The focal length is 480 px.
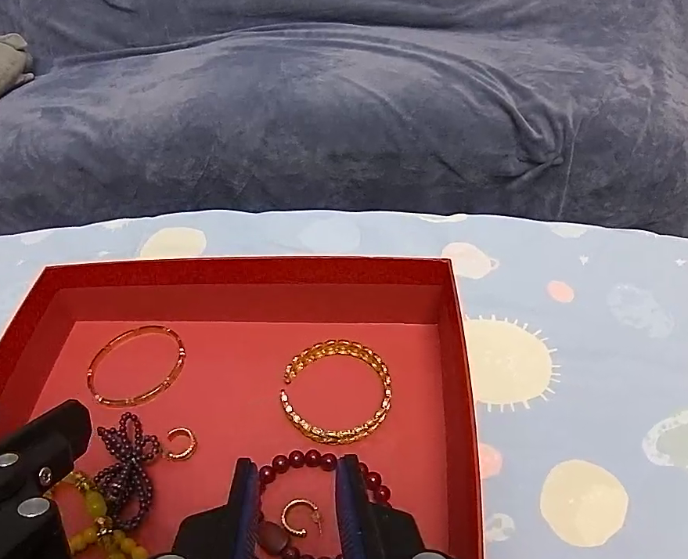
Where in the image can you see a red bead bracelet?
(333, 509)

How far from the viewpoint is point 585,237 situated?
0.345 metres

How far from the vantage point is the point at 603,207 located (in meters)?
0.762

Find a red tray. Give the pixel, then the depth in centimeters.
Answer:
(458, 376), 20.7 centimeters

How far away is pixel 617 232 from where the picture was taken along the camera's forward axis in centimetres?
35.2

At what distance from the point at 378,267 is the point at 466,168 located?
1.845 feet

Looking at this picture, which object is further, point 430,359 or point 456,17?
point 456,17

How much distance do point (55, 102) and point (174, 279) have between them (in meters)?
0.811

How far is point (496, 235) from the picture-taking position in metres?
0.344

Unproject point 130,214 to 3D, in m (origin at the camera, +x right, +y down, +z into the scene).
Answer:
(-0.374, -0.126, 0.800)

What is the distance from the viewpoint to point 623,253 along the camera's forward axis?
0.331 metres

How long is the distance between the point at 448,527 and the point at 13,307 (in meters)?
0.336

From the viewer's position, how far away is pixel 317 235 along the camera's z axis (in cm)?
34.8

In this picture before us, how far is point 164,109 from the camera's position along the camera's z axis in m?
0.739

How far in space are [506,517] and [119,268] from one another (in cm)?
24.5

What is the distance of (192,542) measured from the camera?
0.080 meters

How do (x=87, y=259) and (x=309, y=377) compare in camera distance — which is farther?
(x=87, y=259)

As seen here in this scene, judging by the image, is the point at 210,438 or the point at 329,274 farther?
the point at 329,274

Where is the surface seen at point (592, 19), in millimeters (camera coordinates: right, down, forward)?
(554, -592, 858)
